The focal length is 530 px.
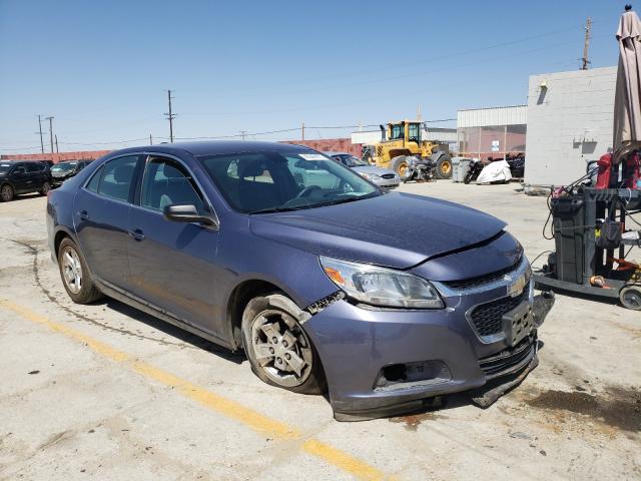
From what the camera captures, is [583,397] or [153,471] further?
[583,397]

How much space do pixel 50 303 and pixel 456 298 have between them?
15.2 feet

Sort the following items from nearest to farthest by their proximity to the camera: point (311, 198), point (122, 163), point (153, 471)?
point (153, 471)
point (311, 198)
point (122, 163)

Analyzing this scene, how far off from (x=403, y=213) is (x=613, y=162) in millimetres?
3465

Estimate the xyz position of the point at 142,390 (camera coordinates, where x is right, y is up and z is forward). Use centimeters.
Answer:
(-119, -100, 353)

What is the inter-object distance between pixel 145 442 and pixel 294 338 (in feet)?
3.28

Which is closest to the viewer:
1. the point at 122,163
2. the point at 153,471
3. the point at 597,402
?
the point at 153,471

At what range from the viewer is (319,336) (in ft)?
9.43

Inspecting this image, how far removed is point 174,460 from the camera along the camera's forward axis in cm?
274

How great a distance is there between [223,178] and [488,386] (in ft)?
7.38

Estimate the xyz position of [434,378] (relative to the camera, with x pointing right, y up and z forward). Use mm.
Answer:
(614, -744, 2848)

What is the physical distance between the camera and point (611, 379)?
140 inches

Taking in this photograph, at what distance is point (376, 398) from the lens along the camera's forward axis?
2818 millimetres

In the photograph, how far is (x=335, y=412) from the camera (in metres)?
2.99

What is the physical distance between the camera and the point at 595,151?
17.0 m

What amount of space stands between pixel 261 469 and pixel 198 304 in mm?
1372

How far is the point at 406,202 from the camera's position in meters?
3.96

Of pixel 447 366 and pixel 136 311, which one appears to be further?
pixel 136 311

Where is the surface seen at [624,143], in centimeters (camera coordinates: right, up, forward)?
(317, 101, 549)

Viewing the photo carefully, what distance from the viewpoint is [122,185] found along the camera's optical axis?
14.9 ft

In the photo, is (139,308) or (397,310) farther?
(139,308)

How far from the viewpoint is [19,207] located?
710 inches

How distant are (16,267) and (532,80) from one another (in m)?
16.8
